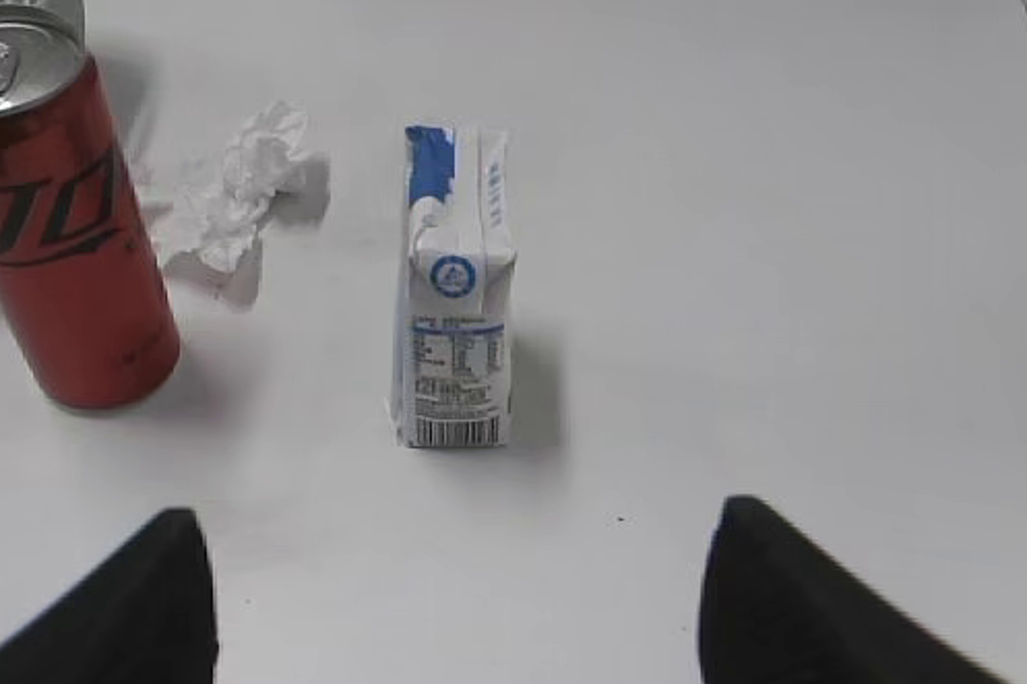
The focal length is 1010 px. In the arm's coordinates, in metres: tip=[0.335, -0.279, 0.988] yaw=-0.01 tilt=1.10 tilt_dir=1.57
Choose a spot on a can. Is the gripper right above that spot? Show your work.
Can: pixel (1, 91)
Going straight down, the gripper lands: below the picture
Gap right in the picture ≈ -0.128 m
Gap up in the picture ≈ 0.190 m
Picture right, in the arm's axes = (cos(yaw), sin(yaw)) = (cos(-0.01), sin(-0.01)) = (1.000, -0.010)
Picture up, in the arm's axes = (-sin(yaw), cos(yaw)) = (0.010, 1.000)
Move = gap right · picture right + gap up · picture up = -0.128 · (1.000, -0.010) + 0.190 · (0.010, 1.000) = (-0.126, 0.191) m
Target = tip + move = (0.335, -0.279) + (-0.126, 0.191) = (0.209, -0.088) m
Distance to move = √((-0.126)² + 0.191²) = 0.229 m
Lined up (within 0.02 m)? 0.229 ≥ 0.02, so no
